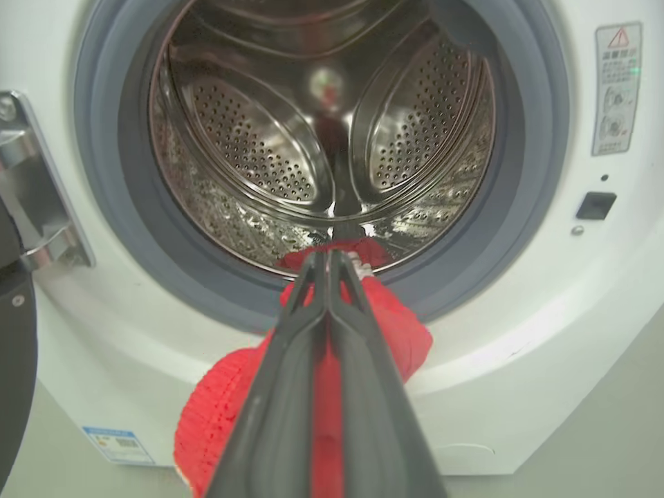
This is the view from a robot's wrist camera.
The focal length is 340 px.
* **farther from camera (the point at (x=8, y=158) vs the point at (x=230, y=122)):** The point at (x=230, y=122)
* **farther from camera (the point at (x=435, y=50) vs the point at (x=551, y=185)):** The point at (x=435, y=50)
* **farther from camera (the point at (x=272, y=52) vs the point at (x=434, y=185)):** The point at (x=434, y=185)
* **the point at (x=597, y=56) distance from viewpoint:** 190 mm
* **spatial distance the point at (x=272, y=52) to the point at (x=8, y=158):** 420 mm
